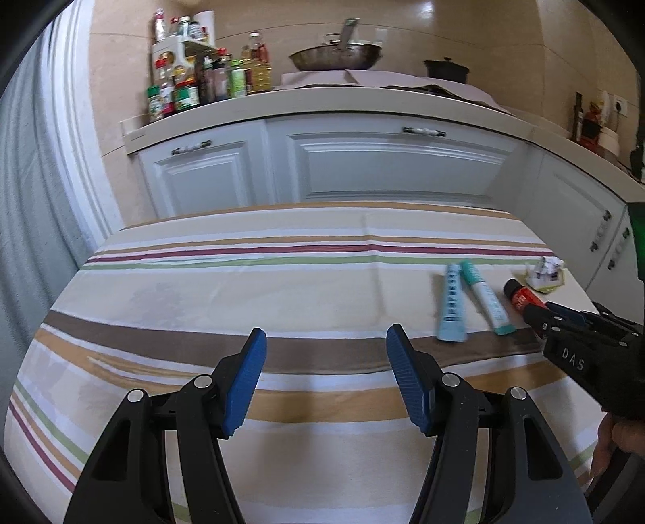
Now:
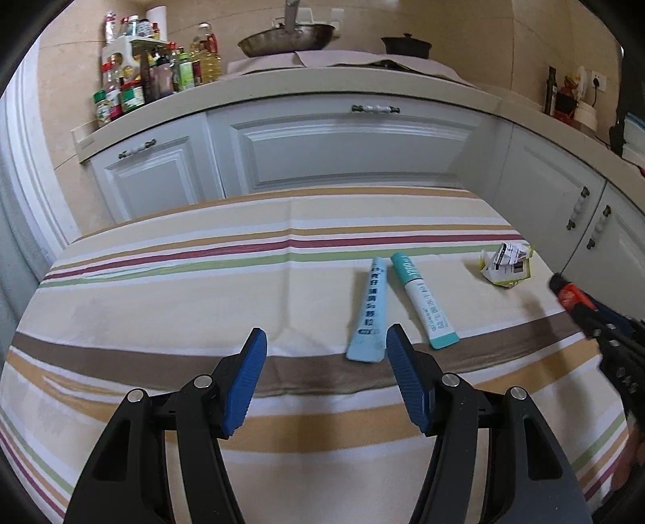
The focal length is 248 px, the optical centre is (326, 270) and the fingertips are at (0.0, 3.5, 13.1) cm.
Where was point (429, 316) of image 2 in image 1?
[493, 310]
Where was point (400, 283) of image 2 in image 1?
[467, 284]
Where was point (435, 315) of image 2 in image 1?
[498, 309]
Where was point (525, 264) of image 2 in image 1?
[559, 274]
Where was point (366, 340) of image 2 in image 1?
[451, 325]
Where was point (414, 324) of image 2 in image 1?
[481, 316]
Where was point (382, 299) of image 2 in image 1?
[460, 294]
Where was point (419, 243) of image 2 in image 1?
[475, 254]
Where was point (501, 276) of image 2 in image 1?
[541, 284]
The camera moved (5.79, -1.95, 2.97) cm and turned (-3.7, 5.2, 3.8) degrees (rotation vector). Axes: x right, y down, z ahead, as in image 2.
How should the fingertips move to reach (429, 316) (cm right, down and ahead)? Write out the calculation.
Same point in image 1: (493, 310)
Lens distortion: too large to triangulate
Depth by eye ≈ 16.6 cm
Right of the camera ≈ 7.5 cm
Down from the camera ≈ 3.3 cm
From the fingertips = (right, down, depth) − fingertips = (7.5, 3.3, 16.6) − (0.0, 3.5, 13.1) = (7.5, -0.2, 3.5) cm
Between the fingers? no
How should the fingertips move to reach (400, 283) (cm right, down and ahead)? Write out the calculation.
Same point in image 1: (467, 284)
Lens distortion: too large to triangulate
Depth by eye ≈ 19.9 cm
Right of the camera ≈ 6.2 cm
Down from the camera ≈ 1.1 cm
From the fingertips = (right, down, depth) − fingertips = (6.2, 1.1, 19.9) − (0.0, 3.5, 13.1) = (6.2, -2.4, 6.8) cm
Between the fingers? no
